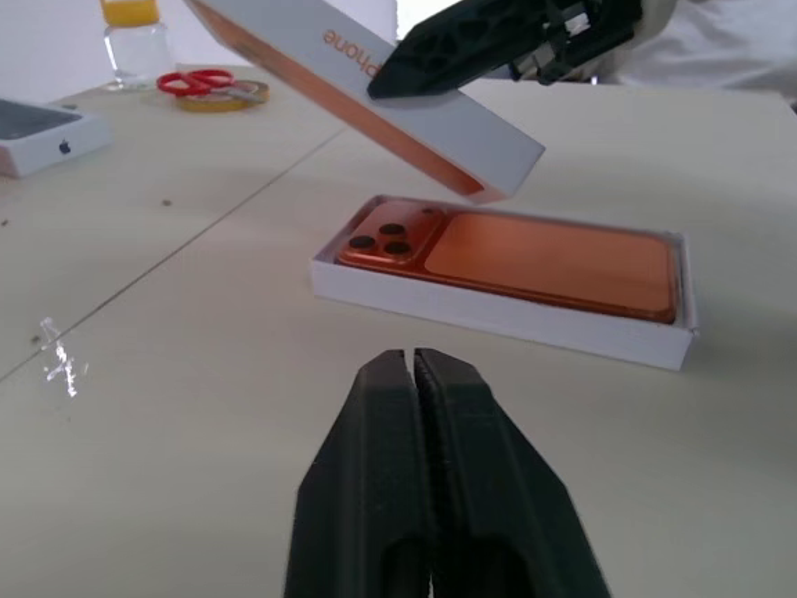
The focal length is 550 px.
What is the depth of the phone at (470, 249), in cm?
26.4
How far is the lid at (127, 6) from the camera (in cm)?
61.9
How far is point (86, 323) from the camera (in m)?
0.276
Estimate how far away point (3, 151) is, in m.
0.445
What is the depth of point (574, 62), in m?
0.233
